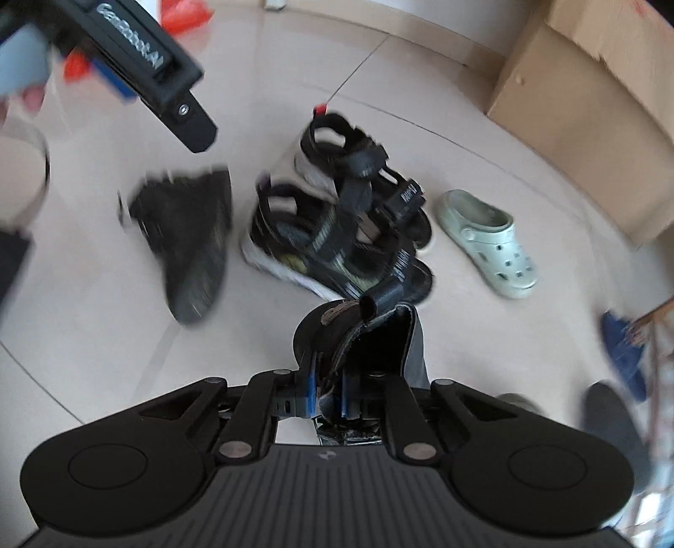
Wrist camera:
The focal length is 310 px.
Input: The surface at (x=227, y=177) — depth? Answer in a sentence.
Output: I'd estimate 30.7 centimeters.
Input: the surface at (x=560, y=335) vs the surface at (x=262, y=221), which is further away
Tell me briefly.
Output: The surface at (x=560, y=335), by depth.
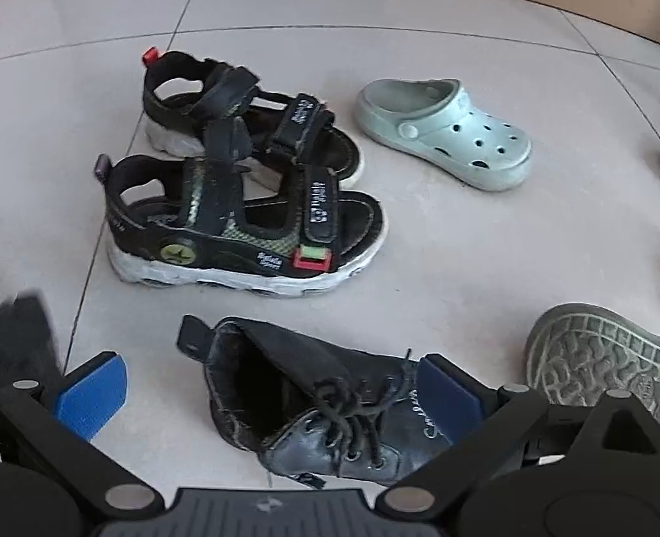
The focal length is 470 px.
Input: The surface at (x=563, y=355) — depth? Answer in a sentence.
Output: I'd estimate 26.7 centimeters.
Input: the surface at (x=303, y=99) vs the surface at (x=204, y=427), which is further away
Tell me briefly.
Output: The surface at (x=303, y=99), by depth.
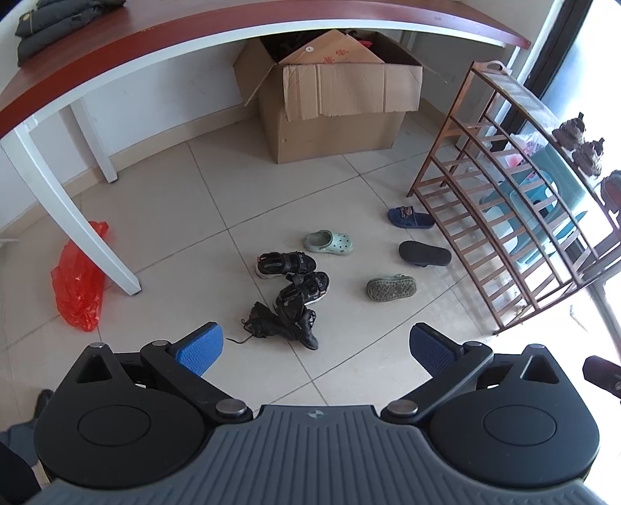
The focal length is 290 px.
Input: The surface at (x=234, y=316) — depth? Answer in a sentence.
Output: I'd estimate 90.0 centimeters.
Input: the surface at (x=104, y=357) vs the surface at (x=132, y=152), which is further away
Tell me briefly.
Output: The surface at (x=132, y=152), by depth.
